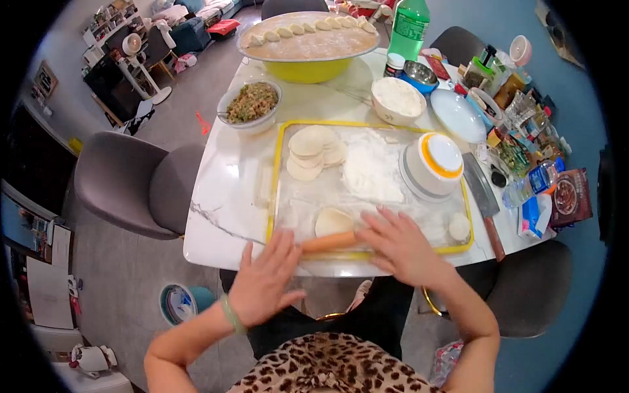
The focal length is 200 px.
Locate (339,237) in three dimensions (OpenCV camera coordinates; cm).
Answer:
(5.2, 6.7, 31.1)

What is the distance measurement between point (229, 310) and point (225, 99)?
451 mm

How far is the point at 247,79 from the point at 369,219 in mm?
566

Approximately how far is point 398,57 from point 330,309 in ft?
3.840

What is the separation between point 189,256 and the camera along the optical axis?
37.4 centimetres

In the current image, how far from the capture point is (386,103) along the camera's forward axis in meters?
0.385

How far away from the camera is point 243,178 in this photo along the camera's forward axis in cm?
41.6

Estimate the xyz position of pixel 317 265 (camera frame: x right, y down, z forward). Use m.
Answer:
(0.020, 0.124, 0.341)

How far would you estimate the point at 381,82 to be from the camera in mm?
404

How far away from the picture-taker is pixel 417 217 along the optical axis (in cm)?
34.5

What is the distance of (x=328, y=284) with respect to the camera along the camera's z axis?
39.65 inches

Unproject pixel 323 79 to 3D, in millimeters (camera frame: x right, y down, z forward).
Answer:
(53, -355, 541)

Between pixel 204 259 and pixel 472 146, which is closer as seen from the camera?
pixel 204 259

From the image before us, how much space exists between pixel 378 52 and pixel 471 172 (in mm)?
478

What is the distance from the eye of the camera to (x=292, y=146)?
41.0cm

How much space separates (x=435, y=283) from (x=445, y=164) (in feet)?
0.692

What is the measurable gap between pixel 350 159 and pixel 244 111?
235 mm

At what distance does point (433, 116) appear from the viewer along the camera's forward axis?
0.444 m

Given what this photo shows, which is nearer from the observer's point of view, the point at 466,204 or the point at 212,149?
the point at 466,204

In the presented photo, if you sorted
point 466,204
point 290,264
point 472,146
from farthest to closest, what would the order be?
point 472,146
point 466,204
point 290,264

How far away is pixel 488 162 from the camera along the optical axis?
39.4 centimetres

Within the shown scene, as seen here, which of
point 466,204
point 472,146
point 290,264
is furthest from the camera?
point 472,146
